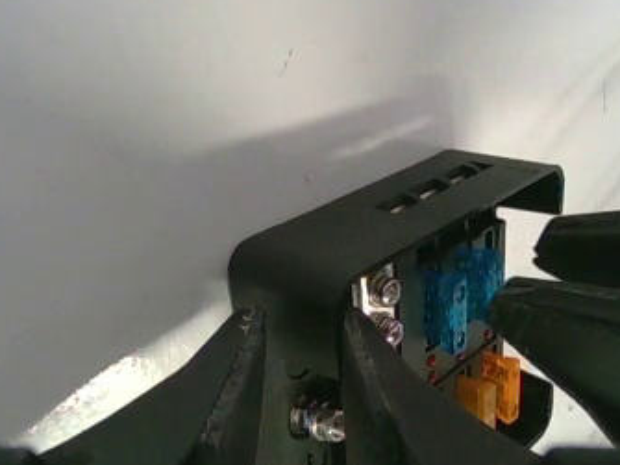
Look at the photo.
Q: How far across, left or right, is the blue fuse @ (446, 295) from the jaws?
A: right 39 mm
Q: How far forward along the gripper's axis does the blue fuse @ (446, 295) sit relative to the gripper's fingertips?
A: around 13 mm
